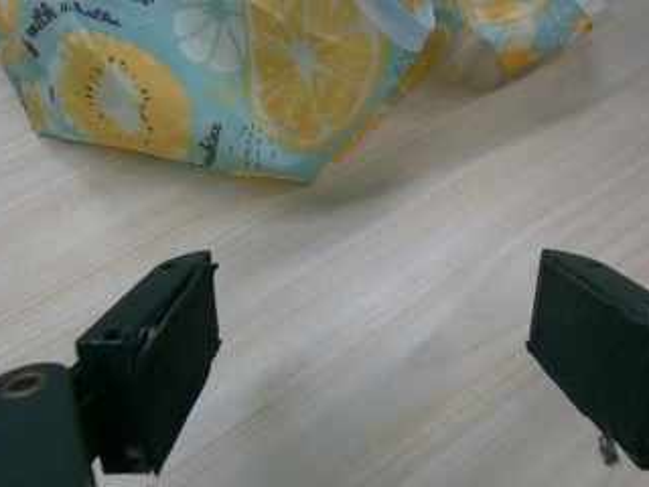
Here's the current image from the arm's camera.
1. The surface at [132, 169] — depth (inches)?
6.7
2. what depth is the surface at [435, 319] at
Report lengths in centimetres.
13.2
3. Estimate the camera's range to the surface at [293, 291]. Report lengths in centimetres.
14.0
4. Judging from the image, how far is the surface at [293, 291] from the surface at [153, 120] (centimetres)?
7.3
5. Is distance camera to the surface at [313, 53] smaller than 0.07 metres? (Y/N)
N
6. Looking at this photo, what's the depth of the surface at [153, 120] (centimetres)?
14.8
